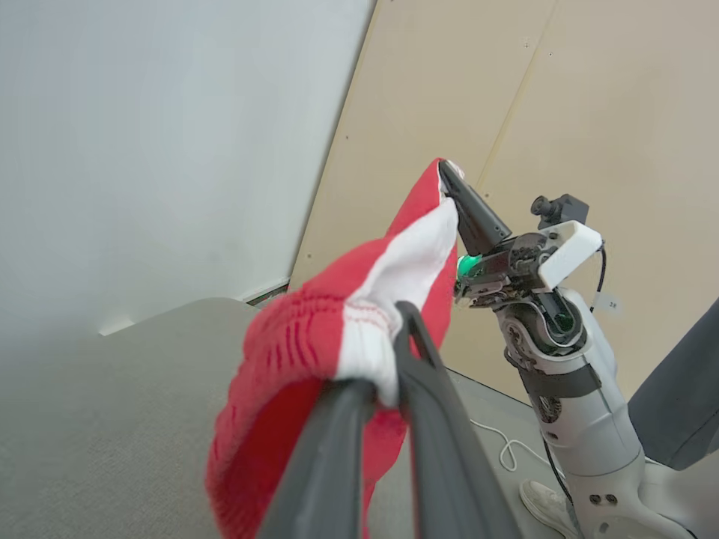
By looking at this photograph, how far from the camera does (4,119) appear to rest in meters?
0.471

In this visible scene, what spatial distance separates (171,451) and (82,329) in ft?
1.570

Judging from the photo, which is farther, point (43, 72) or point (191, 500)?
point (43, 72)

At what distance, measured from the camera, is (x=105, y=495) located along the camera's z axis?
332mm

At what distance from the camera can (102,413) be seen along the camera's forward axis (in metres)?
0.415

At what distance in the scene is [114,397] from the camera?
0.442 meters

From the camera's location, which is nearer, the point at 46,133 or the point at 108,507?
the point at 108,507

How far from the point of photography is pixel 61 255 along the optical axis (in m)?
0.620

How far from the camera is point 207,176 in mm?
821

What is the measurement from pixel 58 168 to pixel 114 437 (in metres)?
0.423

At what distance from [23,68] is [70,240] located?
272 millimetres

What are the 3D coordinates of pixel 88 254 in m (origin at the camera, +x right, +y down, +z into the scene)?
(-0.487, -0.028, 0.663)

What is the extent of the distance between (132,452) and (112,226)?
1.508 feet

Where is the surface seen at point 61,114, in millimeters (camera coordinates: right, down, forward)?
(-436, -228, 529)

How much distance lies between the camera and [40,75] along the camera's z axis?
0.483 meters

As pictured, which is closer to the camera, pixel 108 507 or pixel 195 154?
pixel 108 507

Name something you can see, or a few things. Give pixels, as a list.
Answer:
- garment (285,374)

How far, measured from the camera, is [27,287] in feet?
1.947
